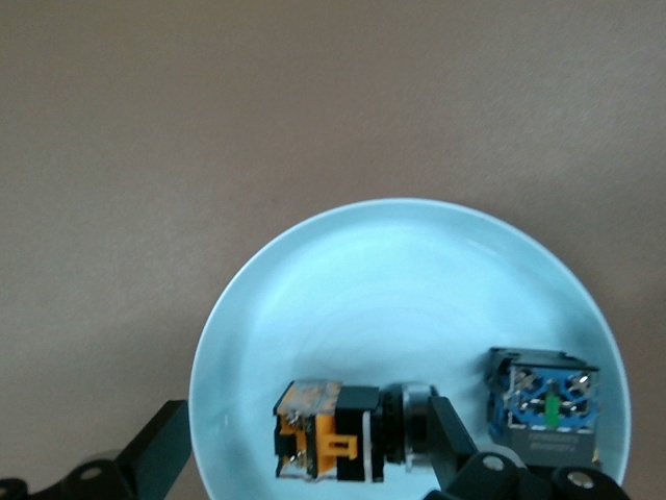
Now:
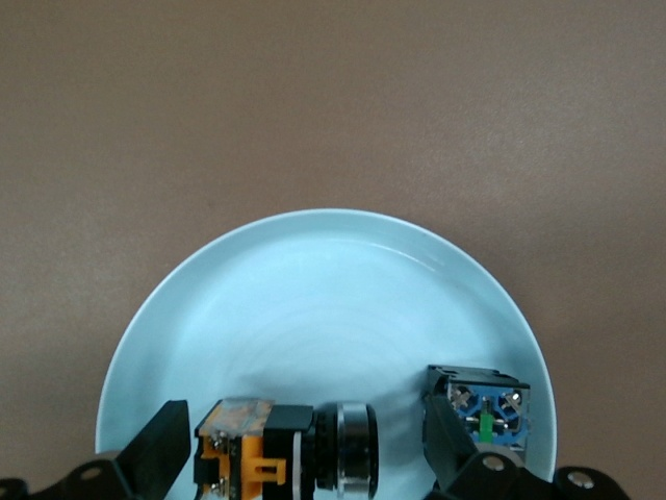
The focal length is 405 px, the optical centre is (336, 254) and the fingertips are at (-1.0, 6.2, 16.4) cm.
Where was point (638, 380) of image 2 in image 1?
out of view
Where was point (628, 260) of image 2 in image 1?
out of view
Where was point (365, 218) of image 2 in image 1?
[423, 206]
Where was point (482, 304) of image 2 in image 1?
[546, 287]
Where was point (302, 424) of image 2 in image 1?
[370, 404]
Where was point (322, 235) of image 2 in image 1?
[380, 225]
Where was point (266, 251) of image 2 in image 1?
[328, 242]
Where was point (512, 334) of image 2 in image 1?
[579, 316]
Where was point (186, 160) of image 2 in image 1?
[250, 160]
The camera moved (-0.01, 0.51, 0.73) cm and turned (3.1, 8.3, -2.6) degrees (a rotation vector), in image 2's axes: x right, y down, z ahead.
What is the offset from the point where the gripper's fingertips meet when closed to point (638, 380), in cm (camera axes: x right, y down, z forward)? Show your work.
Match in image 1: out of view, so can't triangulate
Estimated depth ≈ 18.7 cm
Right of the camera ≈ 14.1 cm
Down from the camera ≈ 5.9 cm
Offset = (right, down, depth) − fingertips = (14.1, 5.9, 18.7) − (-1.0, 6.2, 16.4) = (15.1, -0.3, 2.3) cm
Would the fingertips close on that exact spot? no
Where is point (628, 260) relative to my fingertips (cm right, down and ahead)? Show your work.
Match in image 1: out of view, so can't triangulate
Estimated depth ≈ 18.8 cm
Right of the camera = (x − centre x) × depth / focal length = (628 − 336) × 18.8 / 405 = 13.6 cm
Down from the camera = (y − centre y) × depth / focal length = (260 − 254) × 18.8 / 405 = 0.3 cm
Offset = (right, down, depth) − fingertips = (13.6, 0.3, 18.8) − (-1.0, 6.2, 16.4) = (14.6, -5.9, 2.4) cm
Would the fingertips close on that exact spot? no
